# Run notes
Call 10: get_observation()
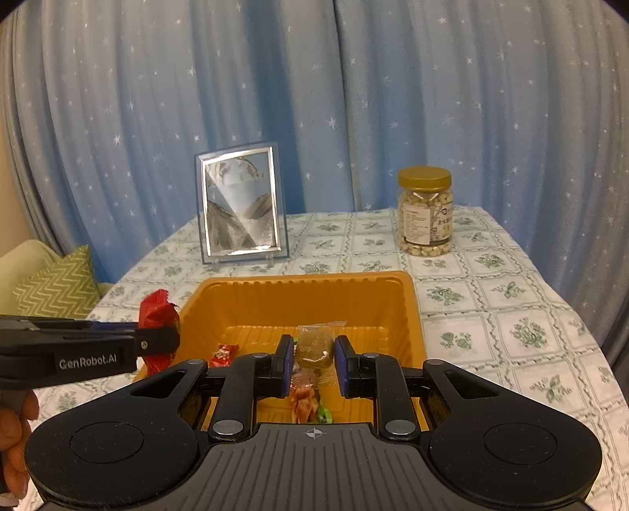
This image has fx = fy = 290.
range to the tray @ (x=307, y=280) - 35.5 cm
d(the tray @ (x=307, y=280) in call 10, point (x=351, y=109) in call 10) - 47.8 cm
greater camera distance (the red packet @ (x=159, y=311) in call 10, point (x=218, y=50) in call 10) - Point (x=218, y=50) in call 10
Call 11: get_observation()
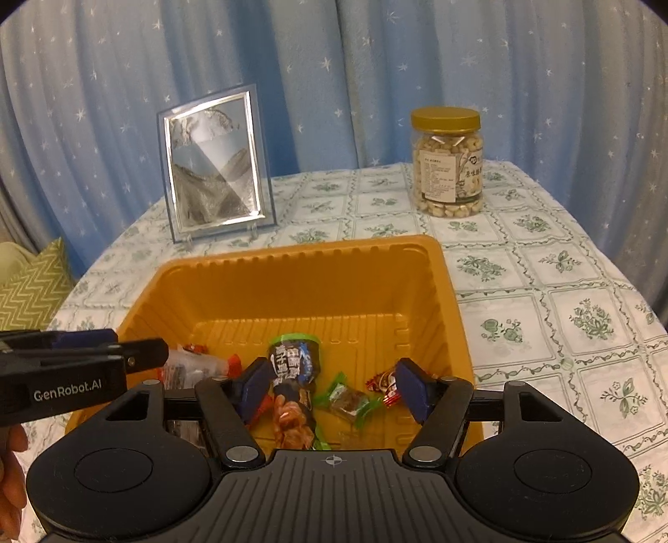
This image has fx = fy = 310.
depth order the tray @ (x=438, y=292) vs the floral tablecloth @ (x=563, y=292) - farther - The floral tablecloth
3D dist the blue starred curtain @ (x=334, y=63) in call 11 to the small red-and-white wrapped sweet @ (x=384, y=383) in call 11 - 56.9 cm
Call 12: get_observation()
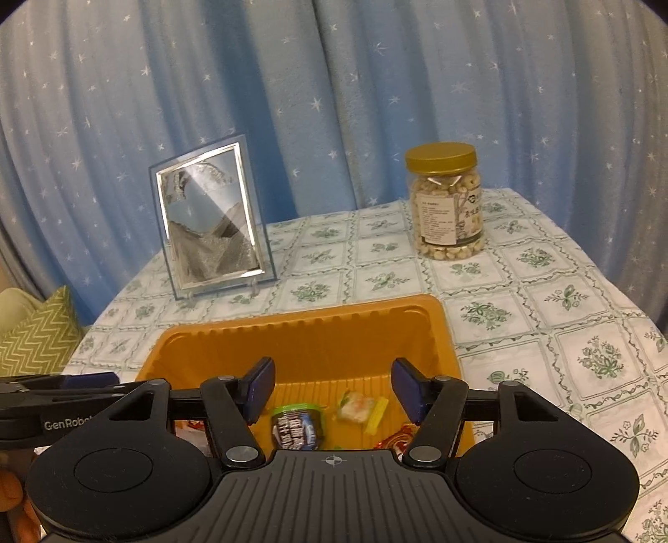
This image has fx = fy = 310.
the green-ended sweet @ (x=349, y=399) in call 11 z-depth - 20.8 cm
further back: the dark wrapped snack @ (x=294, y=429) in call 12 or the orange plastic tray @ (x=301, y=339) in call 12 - The orange plastic tray
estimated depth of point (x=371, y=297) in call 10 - 34.5 cm
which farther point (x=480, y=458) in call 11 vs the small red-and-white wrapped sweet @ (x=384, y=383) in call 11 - The small red-and-white wrapped sweet @ (x=384, y=383) in call 11
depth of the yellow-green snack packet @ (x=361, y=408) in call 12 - 23.8 cm
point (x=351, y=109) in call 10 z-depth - 61.2 cm
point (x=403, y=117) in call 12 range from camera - 57.8 cm
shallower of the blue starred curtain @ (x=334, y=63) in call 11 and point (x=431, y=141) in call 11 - Point (x=431, y=141) in call 11
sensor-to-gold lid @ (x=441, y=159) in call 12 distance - 32.9 cm
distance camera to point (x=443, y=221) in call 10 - 45.0 cm
